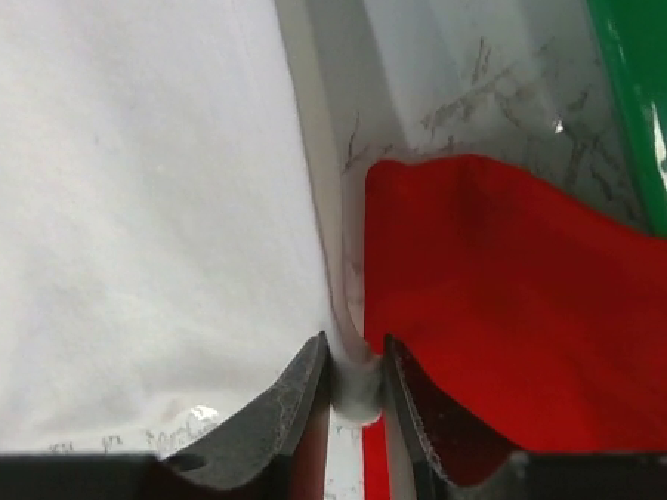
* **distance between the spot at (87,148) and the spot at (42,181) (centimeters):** 2
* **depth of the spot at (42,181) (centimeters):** 18
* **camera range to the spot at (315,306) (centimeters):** 17
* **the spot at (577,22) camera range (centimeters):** 13
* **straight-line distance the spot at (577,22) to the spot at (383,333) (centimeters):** 9
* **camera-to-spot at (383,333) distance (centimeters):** 16
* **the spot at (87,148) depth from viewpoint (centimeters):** 17
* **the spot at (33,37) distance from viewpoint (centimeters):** 17
